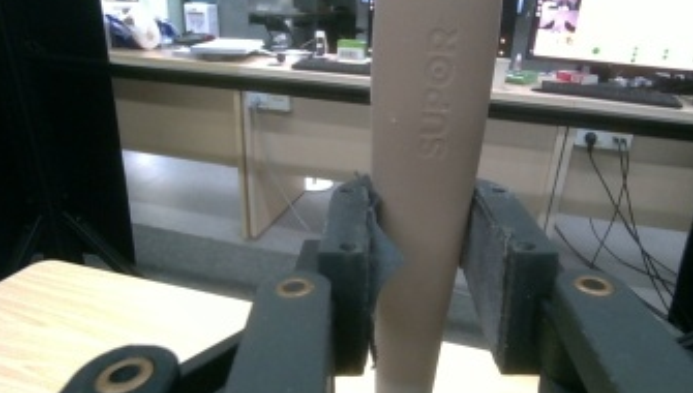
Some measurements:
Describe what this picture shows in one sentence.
A dark two-jaw gripper holds an upright brownish handle-like object with raised lettering, with a light wooden tabletop below and a cluttered desk in the background.
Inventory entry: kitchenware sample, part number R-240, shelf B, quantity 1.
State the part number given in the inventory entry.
The part number is R-240.
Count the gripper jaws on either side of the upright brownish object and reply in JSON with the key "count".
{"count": 2}
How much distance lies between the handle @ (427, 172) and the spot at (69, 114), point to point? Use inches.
It comes to 61.2 inches.
